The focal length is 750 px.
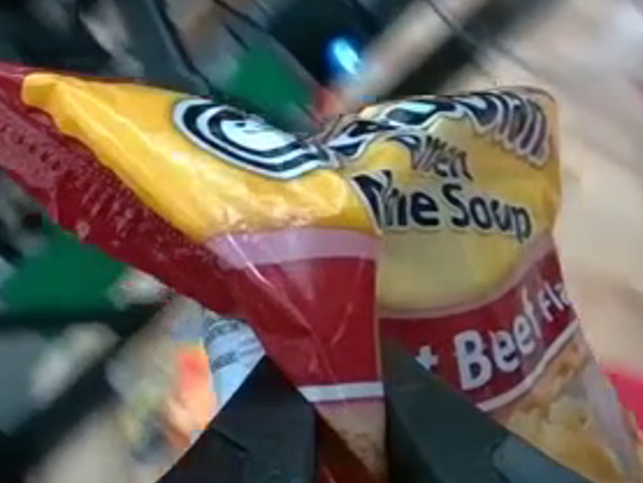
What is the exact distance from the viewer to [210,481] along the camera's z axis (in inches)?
2.57

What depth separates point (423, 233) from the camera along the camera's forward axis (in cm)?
11.1

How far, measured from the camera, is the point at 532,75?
0.626 meters

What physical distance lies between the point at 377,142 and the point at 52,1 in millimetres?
345

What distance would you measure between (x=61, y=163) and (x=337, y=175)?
0.124 ft

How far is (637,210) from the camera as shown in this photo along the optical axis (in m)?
0.461

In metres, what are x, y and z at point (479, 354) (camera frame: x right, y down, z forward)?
(0.023, 0.017, 0.113)

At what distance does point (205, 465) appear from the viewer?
0.068 meters

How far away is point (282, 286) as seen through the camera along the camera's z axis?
8.6 centimetres

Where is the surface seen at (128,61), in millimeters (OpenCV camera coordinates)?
(-108, -100, 418)

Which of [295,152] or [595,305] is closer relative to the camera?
[295,152]

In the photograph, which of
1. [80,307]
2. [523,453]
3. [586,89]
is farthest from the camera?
[80,307]

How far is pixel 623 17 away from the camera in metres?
0.597

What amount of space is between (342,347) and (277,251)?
1.3 centimetres

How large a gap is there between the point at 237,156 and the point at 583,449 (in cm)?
7.2

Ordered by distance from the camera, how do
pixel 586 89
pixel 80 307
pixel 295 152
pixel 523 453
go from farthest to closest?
1. pixel 80 307
2. pixel 586 89
3. pixel 295 152
4. pixel 523 453

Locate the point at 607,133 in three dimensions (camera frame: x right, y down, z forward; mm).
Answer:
(191, -73, 520)

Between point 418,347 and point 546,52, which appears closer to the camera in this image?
point 418,347

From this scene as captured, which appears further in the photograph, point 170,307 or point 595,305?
point 170,307

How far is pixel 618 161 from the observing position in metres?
0.497

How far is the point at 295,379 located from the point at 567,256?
414mm

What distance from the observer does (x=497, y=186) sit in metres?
0.121

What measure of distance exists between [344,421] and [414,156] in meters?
0.046
